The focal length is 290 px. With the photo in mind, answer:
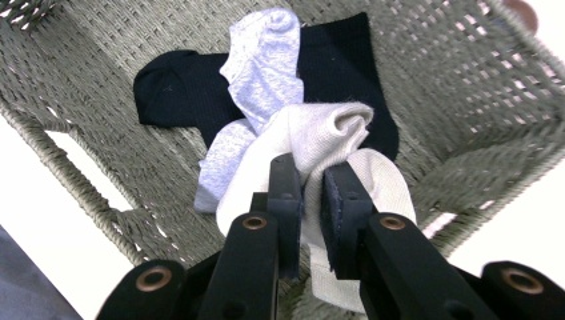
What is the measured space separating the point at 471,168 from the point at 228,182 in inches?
7.66

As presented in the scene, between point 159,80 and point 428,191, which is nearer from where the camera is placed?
point 428,191

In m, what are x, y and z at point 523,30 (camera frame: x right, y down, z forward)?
(0.134, -0.072, 0.160)

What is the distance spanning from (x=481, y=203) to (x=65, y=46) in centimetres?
38.7

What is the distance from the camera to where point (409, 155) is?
0.27 meters

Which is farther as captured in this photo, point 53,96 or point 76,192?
point 53,96

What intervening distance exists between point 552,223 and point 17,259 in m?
0.53

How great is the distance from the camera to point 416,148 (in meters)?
0.27

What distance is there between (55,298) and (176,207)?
0.550 feet

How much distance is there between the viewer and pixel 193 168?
11.27 inches

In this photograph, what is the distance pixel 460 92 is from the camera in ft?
0.78

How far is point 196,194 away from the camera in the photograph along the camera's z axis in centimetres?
25.9

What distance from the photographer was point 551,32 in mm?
273

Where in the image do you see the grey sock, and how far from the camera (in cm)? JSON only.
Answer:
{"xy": [263, 56], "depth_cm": 26.4}

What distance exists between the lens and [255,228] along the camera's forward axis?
0.230ft

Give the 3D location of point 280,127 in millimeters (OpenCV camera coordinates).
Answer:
(-1, -14, 127)

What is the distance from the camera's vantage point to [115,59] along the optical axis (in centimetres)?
28.9

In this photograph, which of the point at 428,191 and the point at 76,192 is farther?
the point at 428,191
